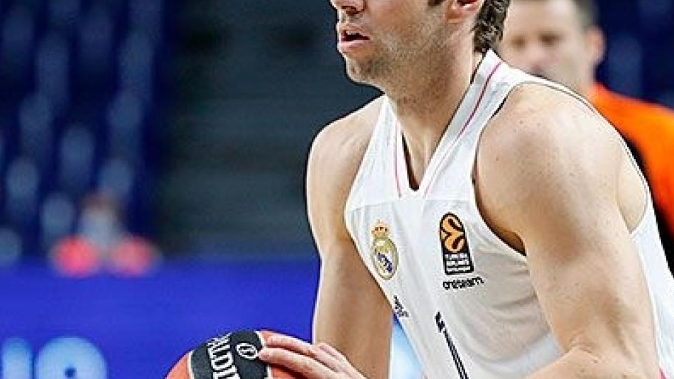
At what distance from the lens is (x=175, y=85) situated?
1002 inches

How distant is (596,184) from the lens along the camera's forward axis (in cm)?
489

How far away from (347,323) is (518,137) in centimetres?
106

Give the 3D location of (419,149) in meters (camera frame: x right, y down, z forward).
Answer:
(0.13, -0.06, 5.42)

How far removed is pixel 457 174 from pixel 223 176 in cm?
1901

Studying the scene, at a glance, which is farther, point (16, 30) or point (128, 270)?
point (16, 30)

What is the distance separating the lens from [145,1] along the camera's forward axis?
25605 mm

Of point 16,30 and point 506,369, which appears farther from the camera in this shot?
point 16,30

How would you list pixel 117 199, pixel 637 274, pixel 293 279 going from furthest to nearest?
pixel 117 199
pixel 293 279
pixel 637 274

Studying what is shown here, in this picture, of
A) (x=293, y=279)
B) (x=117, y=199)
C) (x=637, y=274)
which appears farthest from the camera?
(x=117, y=199)

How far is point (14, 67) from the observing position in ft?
79.5

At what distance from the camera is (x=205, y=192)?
2380 cm

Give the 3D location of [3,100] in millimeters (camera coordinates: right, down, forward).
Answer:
(-2283, -611, 23848)

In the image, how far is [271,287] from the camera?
54.3 feet

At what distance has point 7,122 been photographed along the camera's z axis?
76.5 feet

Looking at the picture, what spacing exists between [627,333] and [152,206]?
18600 millimetres

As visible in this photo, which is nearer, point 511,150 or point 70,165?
point 511,150

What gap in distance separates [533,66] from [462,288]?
2.75m

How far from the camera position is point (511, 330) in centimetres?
519

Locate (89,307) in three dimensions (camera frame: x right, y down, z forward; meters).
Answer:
(-1.17, 0.56, 16.49)

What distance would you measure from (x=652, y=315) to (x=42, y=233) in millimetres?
17043

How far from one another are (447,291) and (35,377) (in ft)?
37.3

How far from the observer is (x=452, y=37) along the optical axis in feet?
17.3
